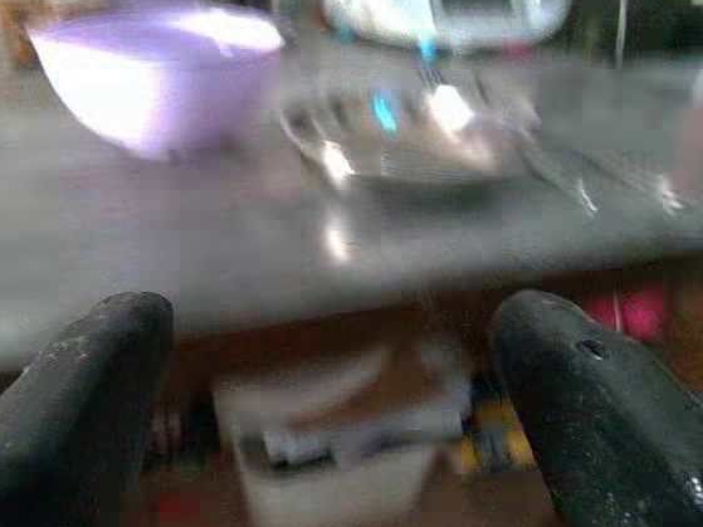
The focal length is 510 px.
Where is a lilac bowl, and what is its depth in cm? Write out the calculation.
Pixel: (165, 79)
Edge pixels: (59, 96), (276, 65)
Size in pixels = sqrt((276 - 59)**2 + (96 - 65)**2) = 219 px
Real size ~ 10.5 cm
Depth = focal length * real size / size in pixels = 510 * 10.5 / 219 = 24.5 cm
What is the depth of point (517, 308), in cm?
9.4
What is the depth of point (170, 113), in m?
0.240
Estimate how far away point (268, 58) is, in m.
0.249
